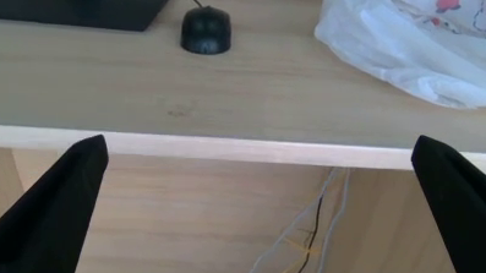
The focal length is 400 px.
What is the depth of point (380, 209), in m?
0.66
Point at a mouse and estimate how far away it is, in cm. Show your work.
Position in the image: (207, 21)
Edges: (181, 30), (230, 30)
Apparent span = 230 - 181 = 49 px
Physical span ~ 4.6 cm
Distance from the camera = focal length * physical span / apparent span = 400 * 4.6 / 49 = 37.6 cm
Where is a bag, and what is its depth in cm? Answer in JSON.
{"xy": [467, 23], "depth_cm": 46.4}
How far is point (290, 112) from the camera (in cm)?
30.0
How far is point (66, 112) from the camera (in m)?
0.28
